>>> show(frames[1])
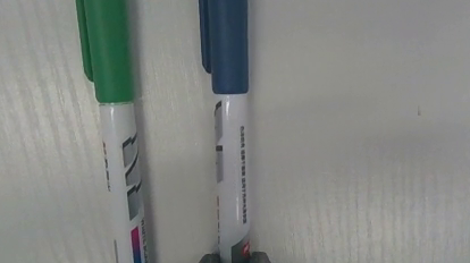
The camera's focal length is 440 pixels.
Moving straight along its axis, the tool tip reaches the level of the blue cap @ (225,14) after 1.4 in.
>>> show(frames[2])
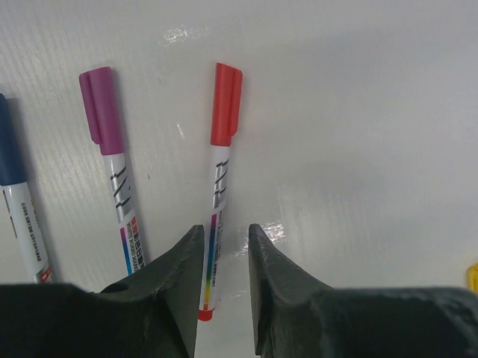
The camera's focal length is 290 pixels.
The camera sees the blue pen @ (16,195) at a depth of 5.4 in.
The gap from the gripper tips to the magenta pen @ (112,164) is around 2.6 in.
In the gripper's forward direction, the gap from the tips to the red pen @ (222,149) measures 1.3 in.
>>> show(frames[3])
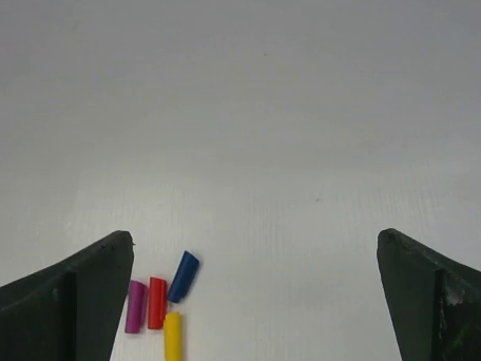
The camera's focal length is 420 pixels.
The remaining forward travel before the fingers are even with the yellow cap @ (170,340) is 1.2 in.
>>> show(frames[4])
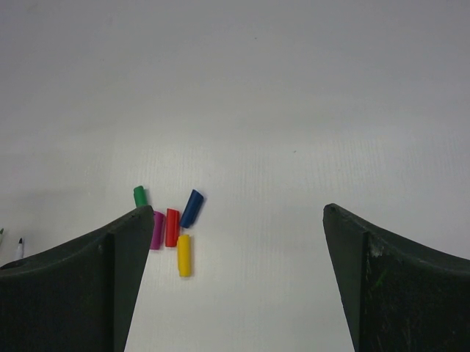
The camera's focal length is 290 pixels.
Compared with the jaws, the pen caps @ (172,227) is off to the left.
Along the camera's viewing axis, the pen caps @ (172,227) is 12.0 in out.
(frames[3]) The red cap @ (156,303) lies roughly 8.1 in from the fingertips.
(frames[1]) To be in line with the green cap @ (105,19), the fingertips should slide 1.3 in to the left.
